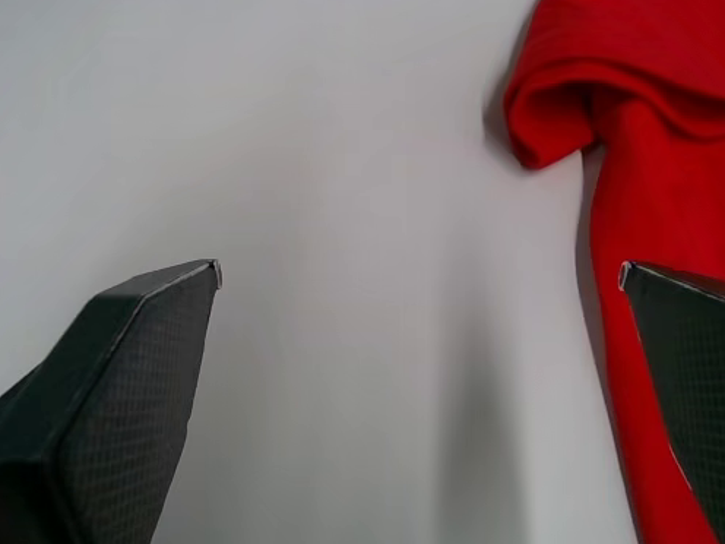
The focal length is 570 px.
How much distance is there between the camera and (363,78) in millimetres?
186

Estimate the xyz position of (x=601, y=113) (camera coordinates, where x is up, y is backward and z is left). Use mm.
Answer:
(52, -181, -78)

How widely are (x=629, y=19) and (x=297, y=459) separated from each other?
19.4 centimetres

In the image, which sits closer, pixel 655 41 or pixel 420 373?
pixel 420 373

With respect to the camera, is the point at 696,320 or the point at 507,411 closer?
the point at 696,320

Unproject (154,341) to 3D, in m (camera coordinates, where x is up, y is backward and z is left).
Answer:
(-0.009, -0.073, 0.026)

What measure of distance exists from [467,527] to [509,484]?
0.014 meters

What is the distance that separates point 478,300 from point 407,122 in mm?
64

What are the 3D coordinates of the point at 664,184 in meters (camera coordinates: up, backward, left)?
(0.027, -0.172, -0.094)

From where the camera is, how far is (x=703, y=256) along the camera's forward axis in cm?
16.8

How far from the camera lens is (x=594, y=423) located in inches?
5.41

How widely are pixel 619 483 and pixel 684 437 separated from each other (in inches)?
2.27

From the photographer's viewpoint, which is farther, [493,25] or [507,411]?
[493,25]

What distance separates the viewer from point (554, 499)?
127 mm

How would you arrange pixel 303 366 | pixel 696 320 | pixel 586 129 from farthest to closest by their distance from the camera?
pixel 586 129, pixel 303 366, pixel 696 320

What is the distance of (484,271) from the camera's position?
0.155 m

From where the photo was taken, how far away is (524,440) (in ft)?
0.437

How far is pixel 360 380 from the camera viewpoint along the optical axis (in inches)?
5.30

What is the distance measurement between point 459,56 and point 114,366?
17.0cm

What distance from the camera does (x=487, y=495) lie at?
0.126m

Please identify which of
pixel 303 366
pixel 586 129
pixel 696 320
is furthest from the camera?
pixel 586 129

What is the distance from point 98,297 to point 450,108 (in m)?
0.139

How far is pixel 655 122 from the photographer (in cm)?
17.8
